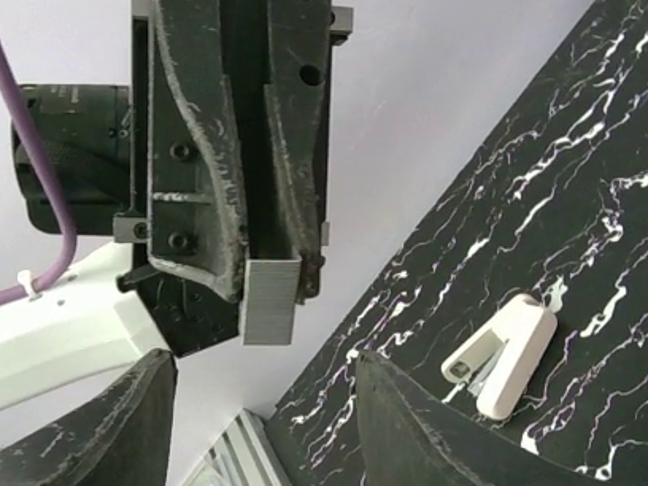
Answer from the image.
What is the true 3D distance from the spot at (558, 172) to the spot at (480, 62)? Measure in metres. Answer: roughly 0.208 m
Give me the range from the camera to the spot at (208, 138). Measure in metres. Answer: roughly 0.170 m
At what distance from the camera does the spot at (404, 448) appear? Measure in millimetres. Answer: roughly 98 mm
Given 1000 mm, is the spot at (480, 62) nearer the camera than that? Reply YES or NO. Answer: YES
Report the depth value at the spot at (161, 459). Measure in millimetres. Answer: roughly 118 mm
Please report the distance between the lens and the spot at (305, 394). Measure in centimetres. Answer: roughly 75.2 cm
